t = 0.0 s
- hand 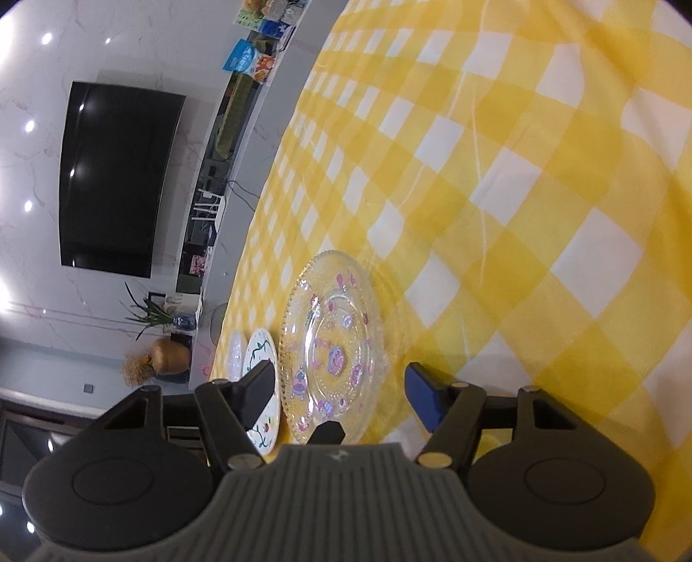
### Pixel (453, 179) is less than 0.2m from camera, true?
Yep.

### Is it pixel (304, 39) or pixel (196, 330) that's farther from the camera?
Pixel (196, 330).

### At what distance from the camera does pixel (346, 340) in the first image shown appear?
0.209m.

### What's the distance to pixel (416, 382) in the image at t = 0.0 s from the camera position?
0.121m.

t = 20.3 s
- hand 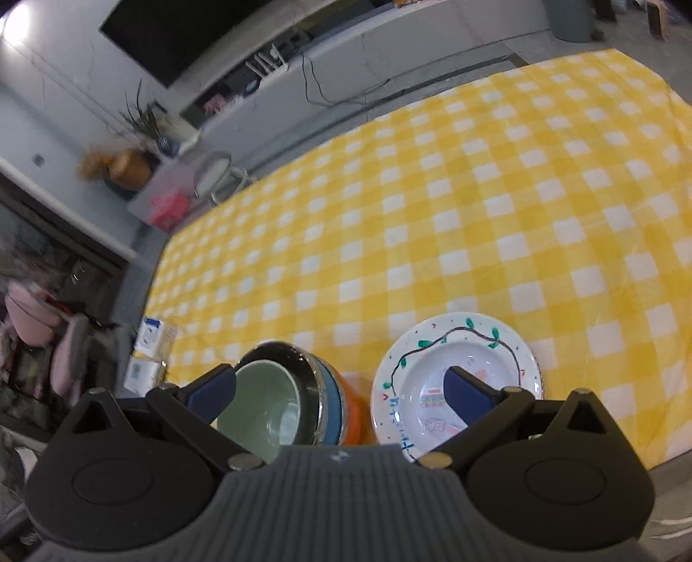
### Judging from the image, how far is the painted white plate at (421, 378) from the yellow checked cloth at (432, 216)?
0.181m.

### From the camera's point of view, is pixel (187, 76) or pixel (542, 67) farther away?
Pixel (187, 76).

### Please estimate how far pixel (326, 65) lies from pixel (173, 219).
1.347m.

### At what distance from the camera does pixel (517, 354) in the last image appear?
0.218m.

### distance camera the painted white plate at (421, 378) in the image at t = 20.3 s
0.253m.

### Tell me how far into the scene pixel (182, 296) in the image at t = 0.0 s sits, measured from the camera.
2.015m.

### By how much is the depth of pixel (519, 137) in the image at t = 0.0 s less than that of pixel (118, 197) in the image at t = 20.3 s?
2.008m.

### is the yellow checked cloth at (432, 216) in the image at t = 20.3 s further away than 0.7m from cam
Nope.

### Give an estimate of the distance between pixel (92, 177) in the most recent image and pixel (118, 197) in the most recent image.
0.357m.

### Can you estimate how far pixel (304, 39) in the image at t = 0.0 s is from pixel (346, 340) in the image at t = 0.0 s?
1.460m.

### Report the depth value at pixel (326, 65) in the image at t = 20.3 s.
1.270m.

